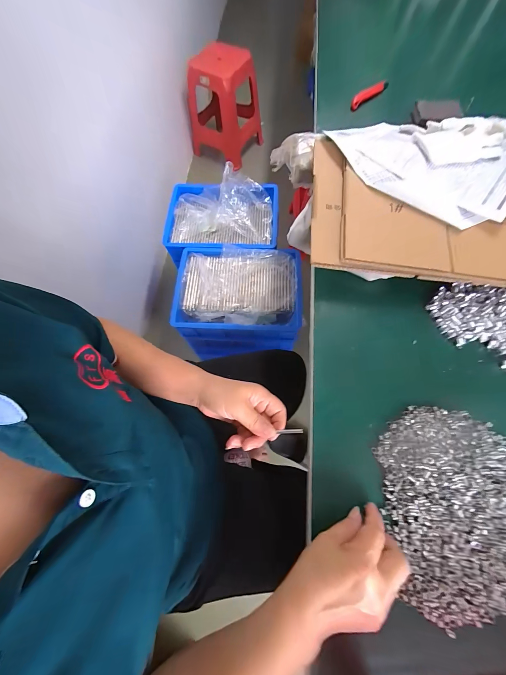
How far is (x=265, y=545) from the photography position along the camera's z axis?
522mm

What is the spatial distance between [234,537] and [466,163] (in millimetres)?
846

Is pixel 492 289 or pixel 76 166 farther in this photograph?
pixel 76 166

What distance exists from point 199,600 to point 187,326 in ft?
2.013

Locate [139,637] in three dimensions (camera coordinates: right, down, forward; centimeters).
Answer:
(-9.0, 24.0, 20.3)

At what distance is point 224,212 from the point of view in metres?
0.867

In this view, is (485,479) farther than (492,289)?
No

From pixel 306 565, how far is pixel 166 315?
132.8cm

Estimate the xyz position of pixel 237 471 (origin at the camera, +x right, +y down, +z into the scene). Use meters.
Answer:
(-0.038, 0.325, 0.617)

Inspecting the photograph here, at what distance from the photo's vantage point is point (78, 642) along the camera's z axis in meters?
0.161

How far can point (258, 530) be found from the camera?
543 mm

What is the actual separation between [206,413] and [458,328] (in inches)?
16.41

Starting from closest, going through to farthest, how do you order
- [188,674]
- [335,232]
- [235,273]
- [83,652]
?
[83,652]
[188,674]
[335,232]
[235,273]

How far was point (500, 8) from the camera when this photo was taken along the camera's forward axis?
970 millimetres

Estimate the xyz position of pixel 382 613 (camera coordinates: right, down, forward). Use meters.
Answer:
(0.123, 0.261, 0.240)

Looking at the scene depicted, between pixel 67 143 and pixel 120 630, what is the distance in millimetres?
1302

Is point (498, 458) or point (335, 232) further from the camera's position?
point (335, 232)

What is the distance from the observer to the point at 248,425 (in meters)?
0.332

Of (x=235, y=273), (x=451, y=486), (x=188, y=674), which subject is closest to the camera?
(x=188, y=674)

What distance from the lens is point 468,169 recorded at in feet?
1.473

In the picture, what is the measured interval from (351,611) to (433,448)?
0.695ft

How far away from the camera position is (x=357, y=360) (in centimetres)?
40.9

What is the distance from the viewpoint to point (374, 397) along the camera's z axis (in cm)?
38.3
